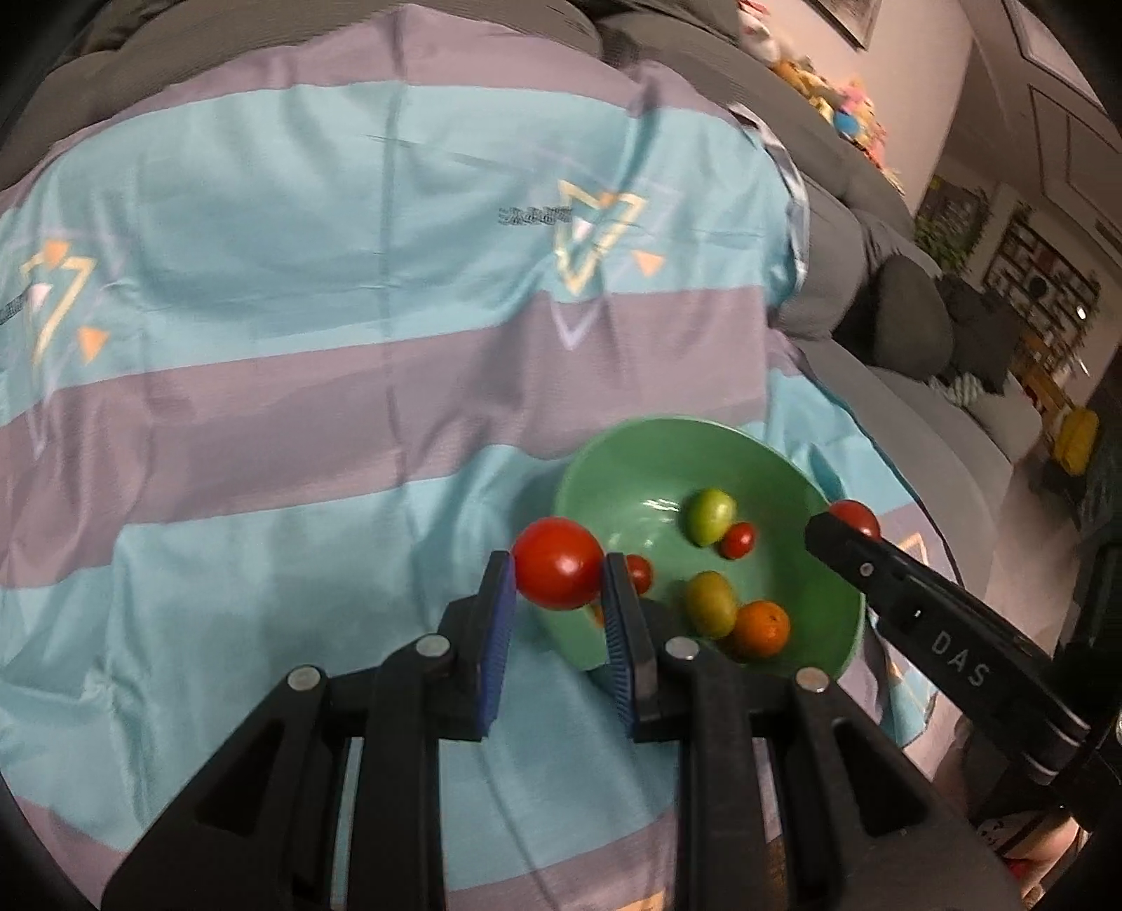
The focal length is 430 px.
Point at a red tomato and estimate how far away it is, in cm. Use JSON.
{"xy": [559, 561], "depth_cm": 11.8}
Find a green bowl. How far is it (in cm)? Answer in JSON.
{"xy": [618, 463], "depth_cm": 28.7}
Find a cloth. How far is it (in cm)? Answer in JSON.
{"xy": [351, 281], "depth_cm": 32.2}
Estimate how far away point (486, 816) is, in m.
0.16
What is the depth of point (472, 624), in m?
0.09
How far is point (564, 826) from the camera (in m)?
0.15
